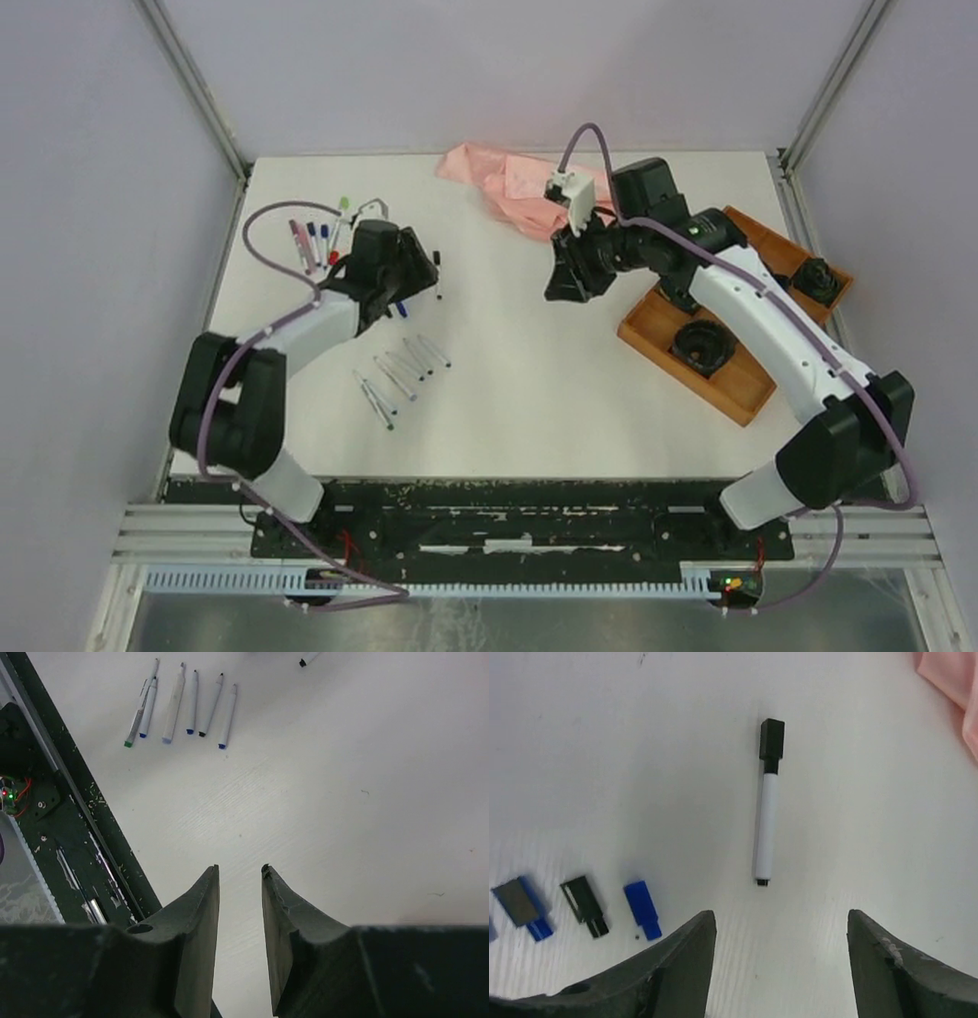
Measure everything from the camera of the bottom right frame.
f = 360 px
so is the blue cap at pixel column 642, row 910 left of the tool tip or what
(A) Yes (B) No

A

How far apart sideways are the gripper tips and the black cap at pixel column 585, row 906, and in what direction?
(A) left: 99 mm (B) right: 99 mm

A

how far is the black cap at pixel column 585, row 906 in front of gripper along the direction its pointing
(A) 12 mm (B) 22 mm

B

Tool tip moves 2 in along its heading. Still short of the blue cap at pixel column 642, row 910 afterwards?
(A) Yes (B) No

B

